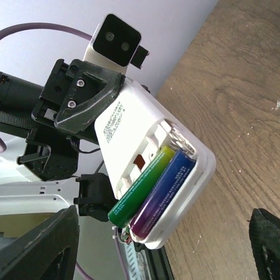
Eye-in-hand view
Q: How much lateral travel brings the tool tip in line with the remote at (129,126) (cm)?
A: 2.5 cm left.
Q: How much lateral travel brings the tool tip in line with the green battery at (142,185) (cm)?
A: 1.4 cm left.
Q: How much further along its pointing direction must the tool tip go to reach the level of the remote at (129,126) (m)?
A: 0.051 m.
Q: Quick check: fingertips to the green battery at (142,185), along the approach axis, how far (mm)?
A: 12 mm.
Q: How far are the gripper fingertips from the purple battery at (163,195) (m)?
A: 0.012 m.
